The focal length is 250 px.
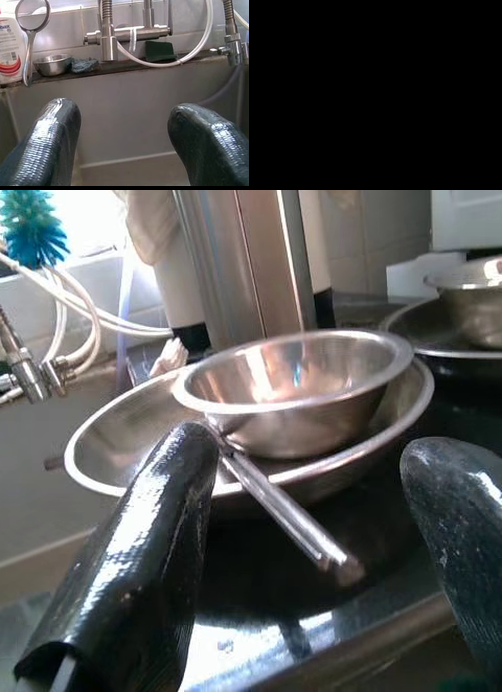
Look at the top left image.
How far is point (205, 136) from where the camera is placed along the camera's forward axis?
0.244 ft

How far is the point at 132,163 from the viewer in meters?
0.577

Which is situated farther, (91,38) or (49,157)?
(91,38)

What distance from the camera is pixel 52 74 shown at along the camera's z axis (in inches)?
19.67

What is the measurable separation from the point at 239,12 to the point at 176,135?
1.773 feet

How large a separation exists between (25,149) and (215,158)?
1.99 inches

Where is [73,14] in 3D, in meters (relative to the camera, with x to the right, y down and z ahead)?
(-0.111, -0.171, 0.529)

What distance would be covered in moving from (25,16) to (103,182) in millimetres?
391

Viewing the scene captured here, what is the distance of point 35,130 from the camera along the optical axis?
0.225 ft

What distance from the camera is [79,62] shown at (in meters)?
0.516

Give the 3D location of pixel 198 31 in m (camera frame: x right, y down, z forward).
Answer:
(0.168, -0.140, 0.569)

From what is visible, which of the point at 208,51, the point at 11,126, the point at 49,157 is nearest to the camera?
the point at 49,157

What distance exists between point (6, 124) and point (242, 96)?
510 millimetres

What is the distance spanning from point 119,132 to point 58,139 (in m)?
0.502

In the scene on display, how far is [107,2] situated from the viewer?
1.082 feet

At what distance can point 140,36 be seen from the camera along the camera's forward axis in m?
0.511

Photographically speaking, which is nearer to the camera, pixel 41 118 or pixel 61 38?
pixel 41 118

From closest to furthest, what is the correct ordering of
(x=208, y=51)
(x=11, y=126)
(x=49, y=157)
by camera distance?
(x=49, y=157), (x=11, y=126), (x=208, y=51)

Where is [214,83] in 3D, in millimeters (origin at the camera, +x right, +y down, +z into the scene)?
(200, -23, 555)

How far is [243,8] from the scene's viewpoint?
0.551 m

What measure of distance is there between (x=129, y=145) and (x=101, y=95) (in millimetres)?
145

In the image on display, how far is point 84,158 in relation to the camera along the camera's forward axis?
569 mm

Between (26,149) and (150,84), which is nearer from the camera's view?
(26,149)
